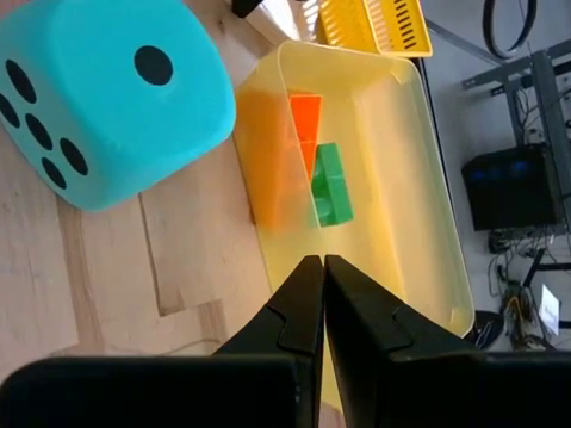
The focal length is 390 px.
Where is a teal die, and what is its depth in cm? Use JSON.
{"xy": [109, 86], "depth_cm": 14.7}
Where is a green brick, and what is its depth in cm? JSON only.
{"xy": [328, 181], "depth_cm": 30.2}
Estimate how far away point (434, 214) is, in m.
0.375
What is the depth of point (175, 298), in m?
0.239
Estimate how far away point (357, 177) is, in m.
0.385
